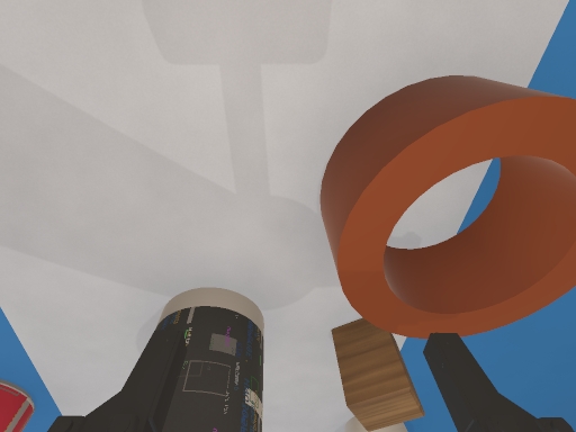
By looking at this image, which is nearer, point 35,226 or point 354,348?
point 35,226

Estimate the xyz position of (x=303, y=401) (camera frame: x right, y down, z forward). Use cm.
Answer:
(1.3, 16.2, 26.3)

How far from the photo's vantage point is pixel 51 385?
0.232 meters

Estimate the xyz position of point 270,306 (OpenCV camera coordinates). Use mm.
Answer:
(-12, 60, 198)

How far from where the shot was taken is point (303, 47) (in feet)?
0.396

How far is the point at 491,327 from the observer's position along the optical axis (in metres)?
0.145

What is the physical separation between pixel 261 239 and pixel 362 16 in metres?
0.113

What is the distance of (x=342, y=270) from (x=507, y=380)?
25.4 centimetres

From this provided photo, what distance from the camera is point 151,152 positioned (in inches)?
5.51

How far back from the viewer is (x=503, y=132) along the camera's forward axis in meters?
0.093

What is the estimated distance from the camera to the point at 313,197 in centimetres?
15.7

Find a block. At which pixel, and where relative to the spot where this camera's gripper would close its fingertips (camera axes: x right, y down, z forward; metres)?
[375, 376], offset (0.044, 0.046, 0.062)

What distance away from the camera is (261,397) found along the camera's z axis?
15.9 centimetres

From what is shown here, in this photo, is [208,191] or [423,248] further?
[423,248]

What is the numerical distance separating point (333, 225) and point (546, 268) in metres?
0.094

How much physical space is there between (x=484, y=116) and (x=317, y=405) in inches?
10.61

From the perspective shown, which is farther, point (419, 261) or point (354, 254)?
point (419, 261)

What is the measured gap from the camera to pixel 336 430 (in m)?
0.296
